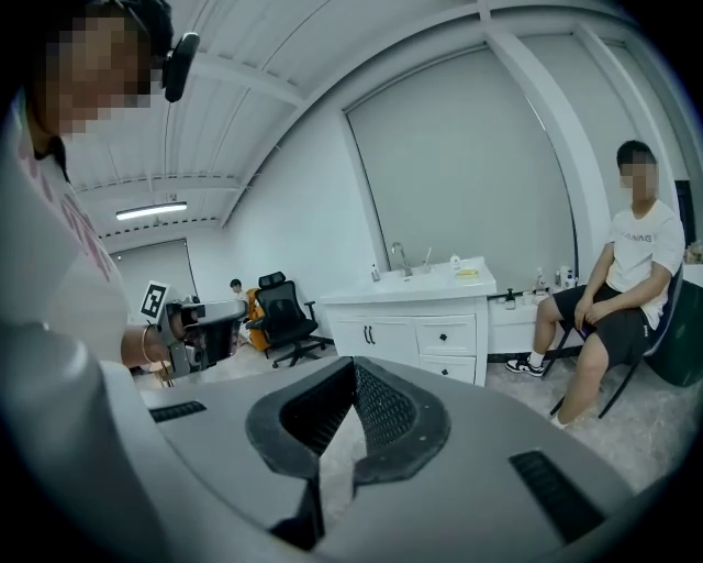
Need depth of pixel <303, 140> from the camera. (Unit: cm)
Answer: 155.5
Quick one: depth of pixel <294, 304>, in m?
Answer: 2.006
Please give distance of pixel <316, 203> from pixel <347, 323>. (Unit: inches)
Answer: 49.6
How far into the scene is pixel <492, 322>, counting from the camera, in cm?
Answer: 90.2
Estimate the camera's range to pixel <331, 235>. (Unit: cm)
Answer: 160.5
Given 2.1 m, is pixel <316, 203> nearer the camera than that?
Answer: Yep
